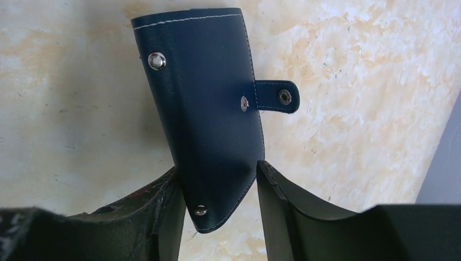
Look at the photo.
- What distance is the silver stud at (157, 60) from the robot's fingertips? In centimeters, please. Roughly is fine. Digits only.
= 8
